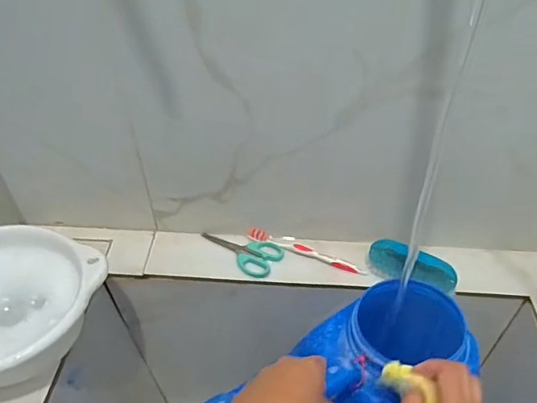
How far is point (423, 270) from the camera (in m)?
0.626
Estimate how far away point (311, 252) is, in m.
0.668
